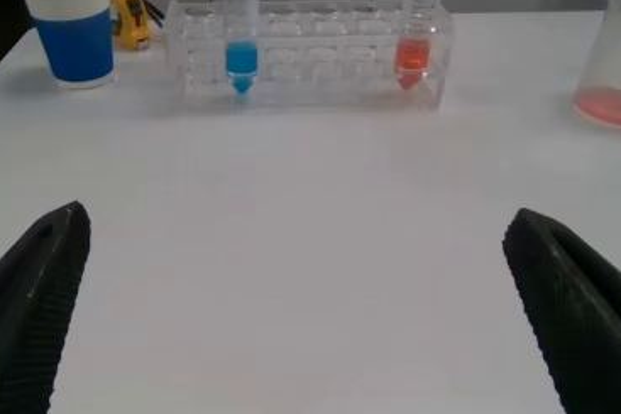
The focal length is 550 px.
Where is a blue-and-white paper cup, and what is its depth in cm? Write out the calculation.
Position in the image: (65, 24)
Edge pixels: (38, 30), (110, 27)
Span in pixels = √((110 - 38)² + (30 - 27)²) = 72 px
Physical span ≈ 6.4 cm
Distance from the camera = focal length × physical span / span in pixels = 550 × 6.4 / 72 = 48.9 cm
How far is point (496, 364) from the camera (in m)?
0.271
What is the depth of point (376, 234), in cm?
35.1
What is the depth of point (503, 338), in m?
0.284
